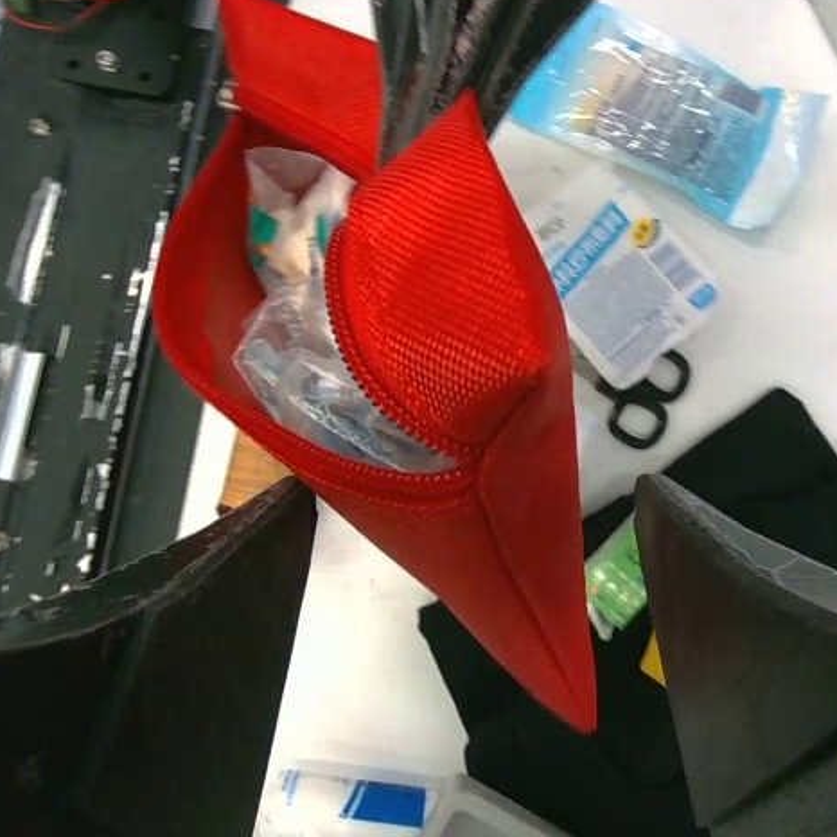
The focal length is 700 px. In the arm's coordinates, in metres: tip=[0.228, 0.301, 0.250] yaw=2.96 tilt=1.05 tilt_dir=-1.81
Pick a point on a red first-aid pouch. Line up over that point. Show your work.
Red first-aid pouch: at (444, 315)
Spot straight below the gripper: (474, 487)
Offset right in the image ~ -0.009 m
Offset up in the image ~ 0.023 m
Image right, in the arm's axes = (cos(yaw), sin(yaw)) = (cos(2.96), sin(2.96)) = (-0.984, 0.181)
Image up, in the arm's axes = (-sin(yaw), cos(yaw)) = (-0.181, -0.984)
Move = offset right * image right + offset up * image up = -0.009 * (-0.984, 0.181) + 0.023 * (-0.181, -0.984) = (0.005, -0.024) m
Goal = tip + move = (0.228, 0.301) + (0.005, -0.024) = (0.233, 0.277) m
Length of the move = sqrt(0.005**2 + (-0.024)**2) = 0.025 m
Lined up to begin with (within 0.02 m)? 0.025 >= 0.02, so no
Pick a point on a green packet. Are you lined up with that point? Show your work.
Green packet: at (616, 593)
Spot straight below the gripper: (474, 487)
Offset right in the image ~ 0.092 m
Offset up in the image ~ -0.043 m
Image right, in the arm's axes = (cos(yaw), sin(yaw)) = (cos(2.96), sin(2.96)) = (-0.984, 0.181)
Image up, in the arm's axes = (-sin(yaw), cos(yaw)) = (-0.181, -0.984)
Move = offset right * image right + offset up * image up = 0.092 * (-0.984, 0.181) + (-0.043) * (-0.181, -0.984) = (-0.083, 0.059) m
Goal = tip + move = (0.228, 0.301) + (-0.083, 0.059) = (0.145, 0.360) m
Length of the move = sqrt((-0.083)**2 + 0.059**2) = 0.102 m
Lined up (within 0.02 m)? 0.102 >= 0.02, so no
